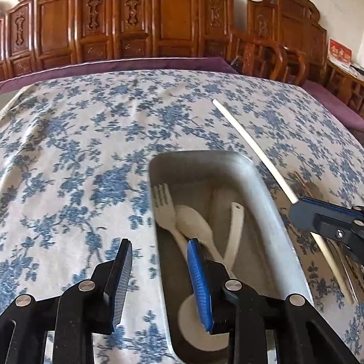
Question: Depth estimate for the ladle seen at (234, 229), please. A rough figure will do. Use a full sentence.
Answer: In camera coordinates, the ladle seen at (234, 229) has a depth of 8 in.

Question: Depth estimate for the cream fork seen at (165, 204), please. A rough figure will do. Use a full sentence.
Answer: In camera coordinates, the cream fork seen at (165, 204) has a depth of 9 in.

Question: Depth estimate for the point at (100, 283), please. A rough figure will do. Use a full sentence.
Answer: In camera coordinates, the point at (100, 283) has a depth of 3 in.

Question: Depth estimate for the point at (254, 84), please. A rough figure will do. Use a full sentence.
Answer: In camera coordinates, the point at (254, 84) has a depth of 23 in.

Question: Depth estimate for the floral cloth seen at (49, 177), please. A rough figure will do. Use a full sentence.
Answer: In camera coordinates, the floral cloth seen at (49, 177) has a depth of 10 in.

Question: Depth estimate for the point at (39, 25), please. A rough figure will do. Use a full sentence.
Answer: In camera coordinates, the point at (39, 25) has a depth of 31 in.

